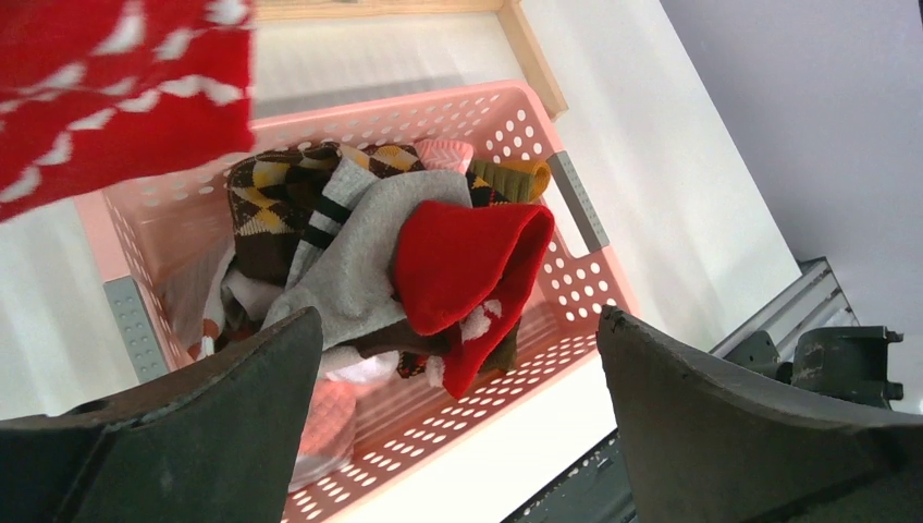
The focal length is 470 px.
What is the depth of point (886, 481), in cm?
5.2
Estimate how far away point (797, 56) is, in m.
0.59
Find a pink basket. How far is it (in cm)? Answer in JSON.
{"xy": [581, 295], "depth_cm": 37.4}
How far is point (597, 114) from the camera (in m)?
0.52
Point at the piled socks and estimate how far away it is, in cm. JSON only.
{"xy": [457, 263], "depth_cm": 24.9}
